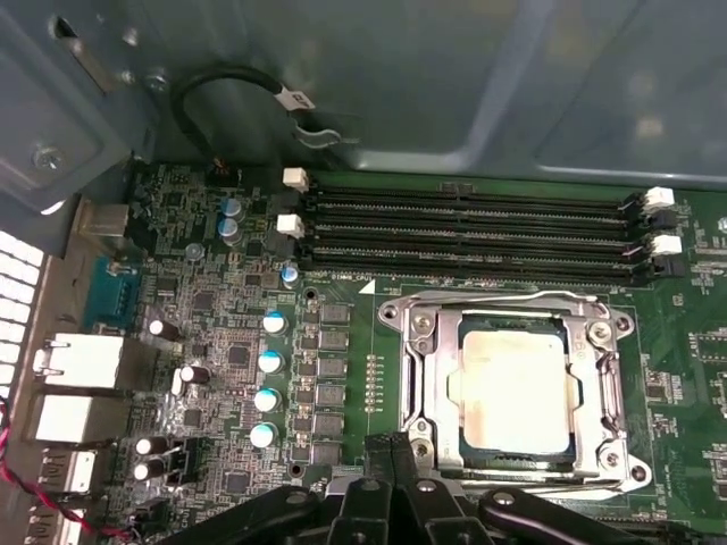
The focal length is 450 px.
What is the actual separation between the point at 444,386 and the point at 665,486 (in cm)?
8.9

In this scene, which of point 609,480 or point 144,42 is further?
point 609,480

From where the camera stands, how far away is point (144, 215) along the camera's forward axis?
7.45 inches

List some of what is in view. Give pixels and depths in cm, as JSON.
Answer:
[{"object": "green motherboard", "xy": [351, 342], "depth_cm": 17.7}]

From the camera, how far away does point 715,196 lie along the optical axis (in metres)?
0.198

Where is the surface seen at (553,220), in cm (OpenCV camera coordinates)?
(8.2, -2.4, 19.0)

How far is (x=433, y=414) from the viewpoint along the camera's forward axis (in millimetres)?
164

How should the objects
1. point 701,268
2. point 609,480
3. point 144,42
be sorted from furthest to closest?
point 701,268 → point 609,480 → point 144,42

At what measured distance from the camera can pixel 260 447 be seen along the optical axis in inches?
6.27

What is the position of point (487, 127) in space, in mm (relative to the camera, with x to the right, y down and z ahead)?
(48, -56, 169)

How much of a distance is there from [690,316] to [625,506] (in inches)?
3.18

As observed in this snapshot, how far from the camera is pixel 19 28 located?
100 millimetres

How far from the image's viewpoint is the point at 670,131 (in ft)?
0.539

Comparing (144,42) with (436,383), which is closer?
(144,42)

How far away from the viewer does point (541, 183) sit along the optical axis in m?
0.197

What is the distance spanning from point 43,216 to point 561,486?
0.200 m

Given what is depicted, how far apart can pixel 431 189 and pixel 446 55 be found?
66 millimetres

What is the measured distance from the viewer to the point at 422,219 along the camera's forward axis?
190 millimetres
